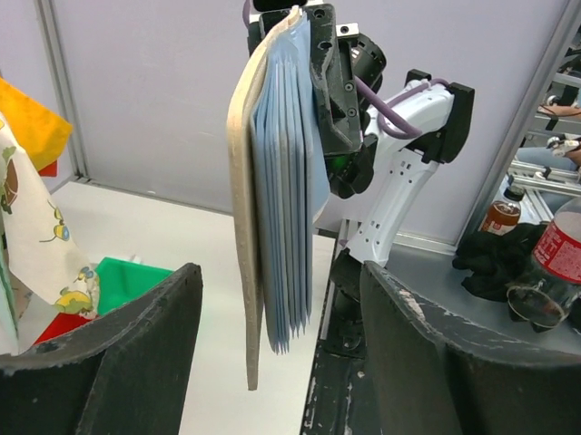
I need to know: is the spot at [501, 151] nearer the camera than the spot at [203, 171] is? yes
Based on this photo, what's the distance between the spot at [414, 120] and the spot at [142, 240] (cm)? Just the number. 62.2
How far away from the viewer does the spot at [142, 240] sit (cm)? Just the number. 85.1
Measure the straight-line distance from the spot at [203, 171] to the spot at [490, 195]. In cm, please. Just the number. 68.0
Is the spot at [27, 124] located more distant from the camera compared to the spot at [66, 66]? no
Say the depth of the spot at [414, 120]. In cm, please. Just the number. 49.2
